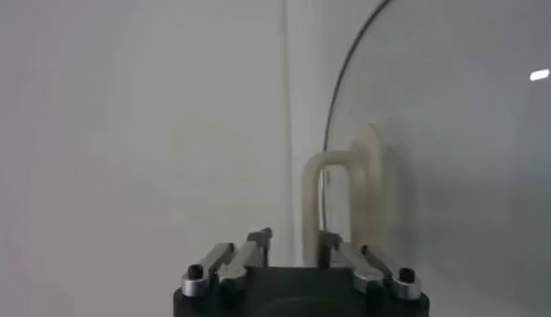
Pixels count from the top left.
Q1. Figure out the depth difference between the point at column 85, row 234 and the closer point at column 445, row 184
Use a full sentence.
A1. From the camera, the point at column 85, row 234 is more distant than the point at column 445, row 184 by 27.2 centimeters.

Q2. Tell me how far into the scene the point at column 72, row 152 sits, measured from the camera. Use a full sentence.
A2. The point at column 72, row 152 has a depth from the camera of 44.9 centimeters.

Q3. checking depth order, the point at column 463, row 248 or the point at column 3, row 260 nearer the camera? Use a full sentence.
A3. When the point at column 463, row 248 and the point at column 3, row 260 are compared by distance to the camera, the closer is the point at column 463, row 248.

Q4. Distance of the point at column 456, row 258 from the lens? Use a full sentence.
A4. The camera's distance to the point at column 456, row 258 comes out to 17.6 centimeters.

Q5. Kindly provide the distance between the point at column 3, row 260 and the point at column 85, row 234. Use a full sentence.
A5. The vector from the point at column 3, row 260 to the point at column 85, row 234 has a length of 10.9 centimeters.

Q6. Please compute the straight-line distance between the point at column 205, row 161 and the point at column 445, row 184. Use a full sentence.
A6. Between the point at column 205, row 161 and the point at column 445, row 184, the distance is 35.6 centimeters.

